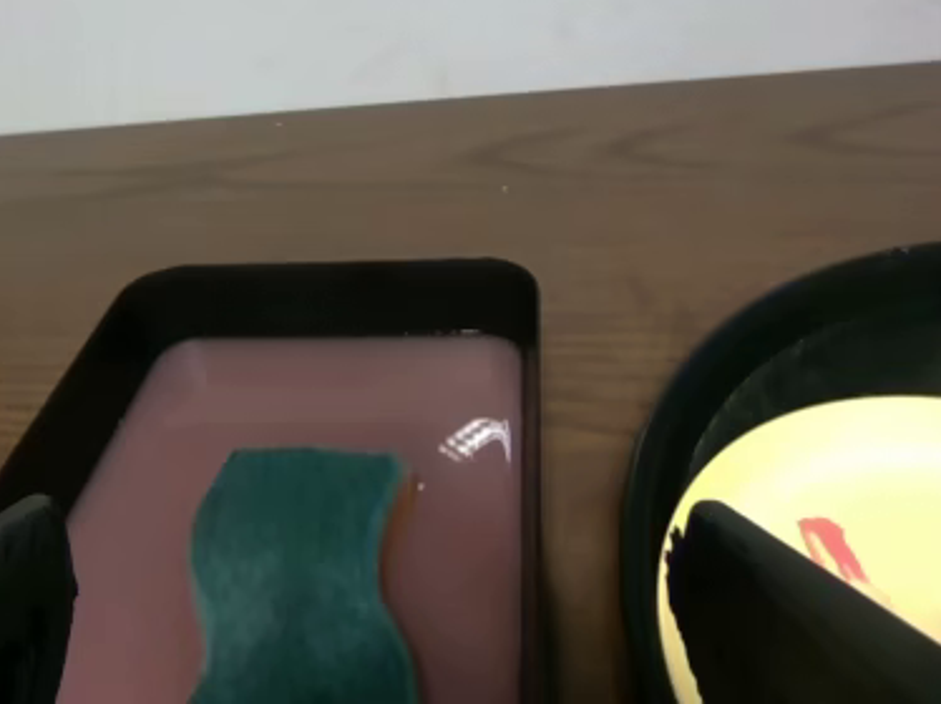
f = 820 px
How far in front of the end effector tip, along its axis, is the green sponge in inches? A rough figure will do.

About 3 inches.

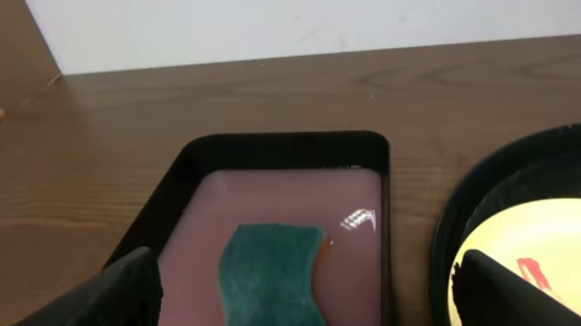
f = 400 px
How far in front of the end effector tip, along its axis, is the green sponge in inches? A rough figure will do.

About 5 inches.

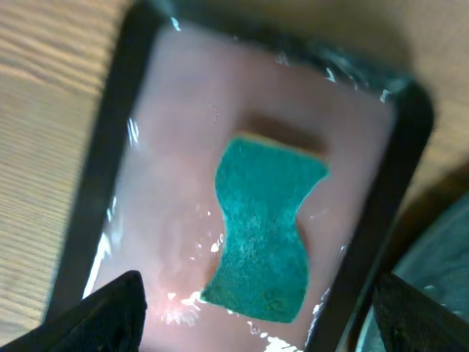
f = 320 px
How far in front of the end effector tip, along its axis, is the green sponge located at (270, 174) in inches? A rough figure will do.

About 4 inches.

